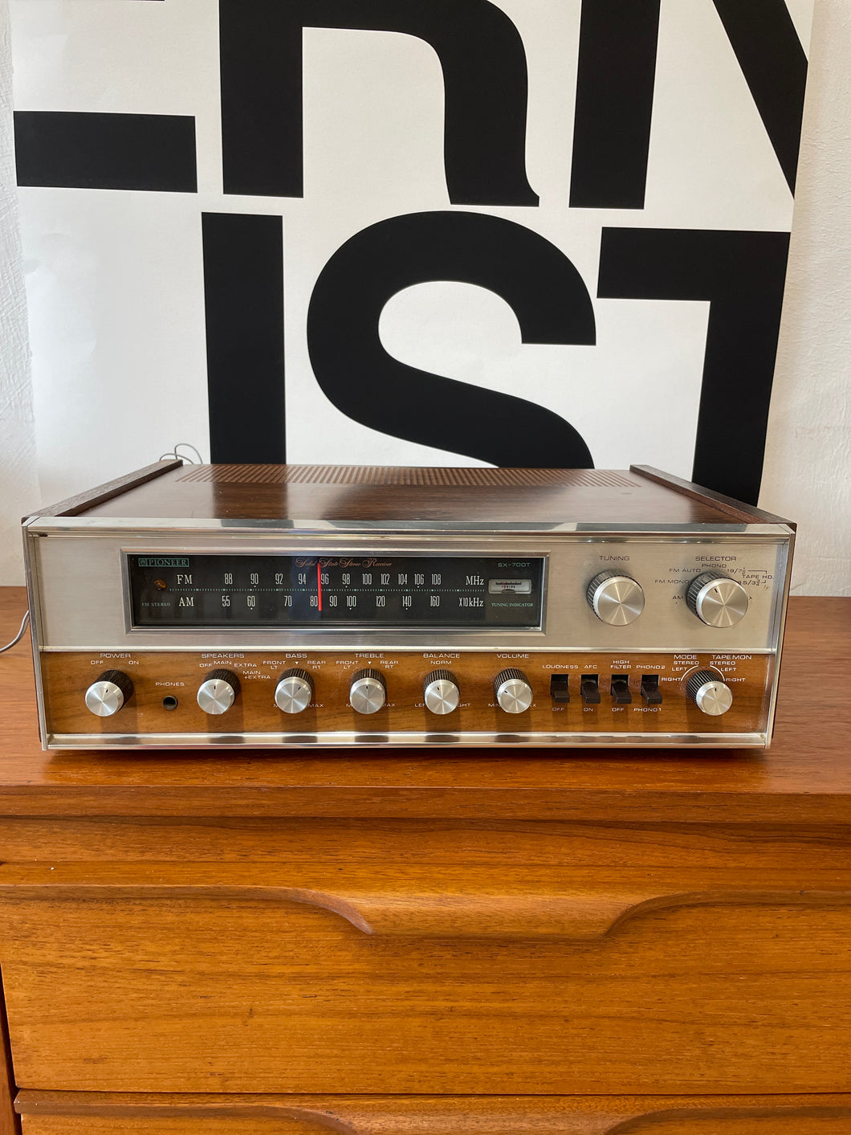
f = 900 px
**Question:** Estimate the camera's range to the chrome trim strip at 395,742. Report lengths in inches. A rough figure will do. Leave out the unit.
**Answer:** 20

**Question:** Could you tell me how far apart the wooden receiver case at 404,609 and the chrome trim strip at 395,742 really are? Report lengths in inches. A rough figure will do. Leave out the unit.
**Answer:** 3

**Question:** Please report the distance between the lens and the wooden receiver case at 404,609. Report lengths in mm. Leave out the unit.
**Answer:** 487

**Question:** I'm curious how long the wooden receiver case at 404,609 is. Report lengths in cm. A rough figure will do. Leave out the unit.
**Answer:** 41

